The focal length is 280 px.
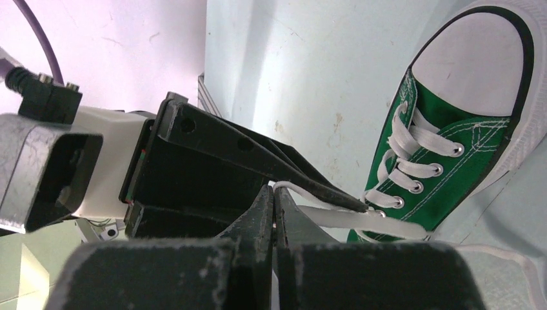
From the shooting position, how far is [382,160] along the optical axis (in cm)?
20.6

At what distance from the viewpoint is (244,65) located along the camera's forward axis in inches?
20.53

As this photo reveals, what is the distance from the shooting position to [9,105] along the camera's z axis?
2.159 ft

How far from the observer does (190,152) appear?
0.517ft

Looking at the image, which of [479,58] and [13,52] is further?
[13,52]

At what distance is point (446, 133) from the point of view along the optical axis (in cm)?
16.6

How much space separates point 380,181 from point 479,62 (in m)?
0.10

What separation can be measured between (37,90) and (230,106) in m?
0.52

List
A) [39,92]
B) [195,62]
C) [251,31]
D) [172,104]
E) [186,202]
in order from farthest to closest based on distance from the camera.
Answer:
[195,62] → [251,31] → [186,202] → [172,104] → [39,92]

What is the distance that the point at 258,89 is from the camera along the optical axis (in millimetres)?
490

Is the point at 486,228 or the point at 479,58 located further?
the point at 486,228

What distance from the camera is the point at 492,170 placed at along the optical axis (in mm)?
169

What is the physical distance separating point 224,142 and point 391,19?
18.9 centimetres

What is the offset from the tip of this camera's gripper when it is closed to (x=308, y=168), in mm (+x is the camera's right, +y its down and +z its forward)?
(24, -9, 48)

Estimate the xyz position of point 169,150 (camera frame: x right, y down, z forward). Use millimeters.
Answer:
(-58, -3, 153)

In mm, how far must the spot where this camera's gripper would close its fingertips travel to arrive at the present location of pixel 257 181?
31

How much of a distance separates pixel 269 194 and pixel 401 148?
0.12m

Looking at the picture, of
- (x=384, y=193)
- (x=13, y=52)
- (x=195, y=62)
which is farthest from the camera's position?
(x=195, y=62)

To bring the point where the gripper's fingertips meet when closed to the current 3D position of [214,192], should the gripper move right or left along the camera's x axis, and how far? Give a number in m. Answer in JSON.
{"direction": "left", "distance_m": 0.037}

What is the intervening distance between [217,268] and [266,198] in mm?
85

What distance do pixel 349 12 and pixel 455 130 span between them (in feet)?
0.57

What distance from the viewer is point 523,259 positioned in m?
0.18

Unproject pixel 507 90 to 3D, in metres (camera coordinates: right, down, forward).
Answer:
(0.122, -0.035, 0.145)

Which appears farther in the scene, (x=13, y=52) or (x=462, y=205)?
(x=13, y=52)

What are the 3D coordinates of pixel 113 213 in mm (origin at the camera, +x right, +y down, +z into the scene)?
(-93, 33, 158)

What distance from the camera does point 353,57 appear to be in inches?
11.22

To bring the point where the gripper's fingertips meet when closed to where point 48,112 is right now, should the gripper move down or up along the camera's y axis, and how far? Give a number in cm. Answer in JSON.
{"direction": "up", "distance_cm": 3.5}
